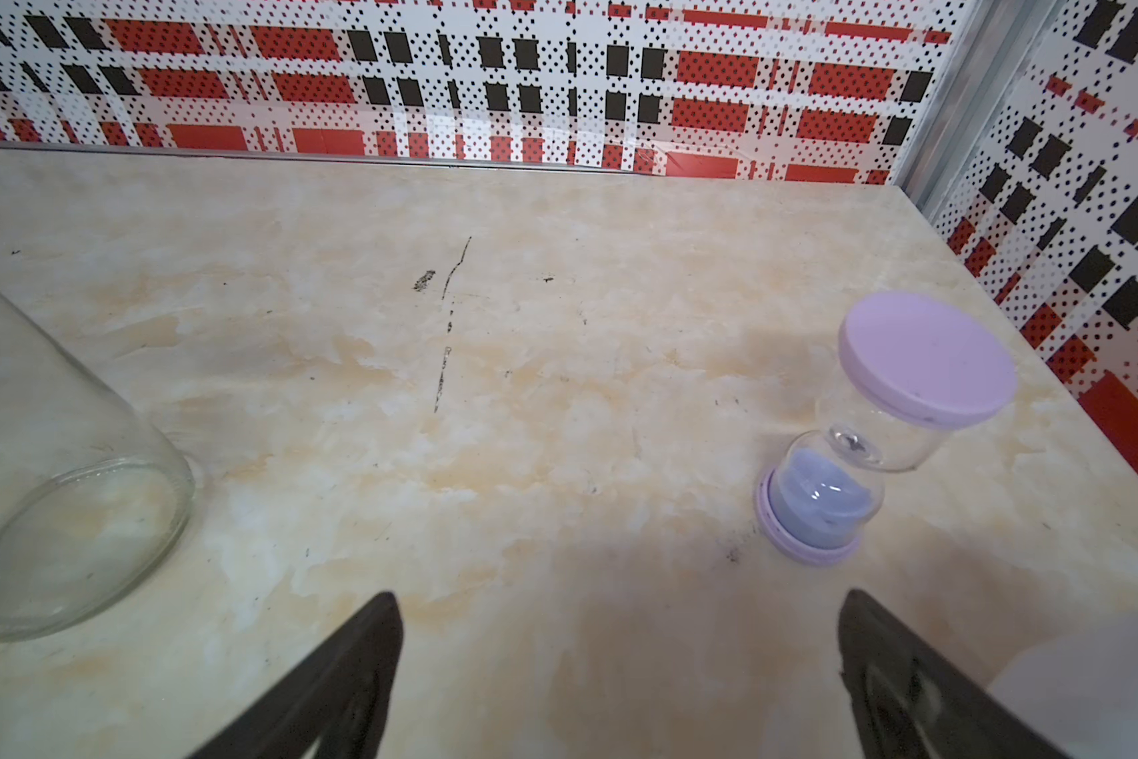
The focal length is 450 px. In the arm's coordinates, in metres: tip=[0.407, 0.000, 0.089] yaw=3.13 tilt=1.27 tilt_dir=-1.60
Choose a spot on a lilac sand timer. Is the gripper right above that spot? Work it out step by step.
Lilac sand timer: at (889, 423)
Spot straight below the gripper: (601, 711)
Offset right in the image ≈ 0.079 m
Offset up in the image ≈ 0.052 m
Image right, in the arm's axes = (cos(yaw), sin(yaw)) = (cos(3.13), sin(3.13)) = (-1.000, 0.012)
Image up, in the arm's axes = (-sin(yaw), cos(yaw)) = (-0.012, -1.000)
Move = offset right × image right + offset up × image up = 0.079 × (-1.000, 0.012) + 0.052 × (-0.012, -1.000) = (-0.080, -0.051) m
Target = tip + move = (0.407, 0.000) + (-0.080, -0.051) = (0.327, -0.051) m
Distance to move = √((-0.080)² + (-0.051)²) = 0.095 m
Lined up (within 0.02 m)? 0.095 ≥ 0.02, so no
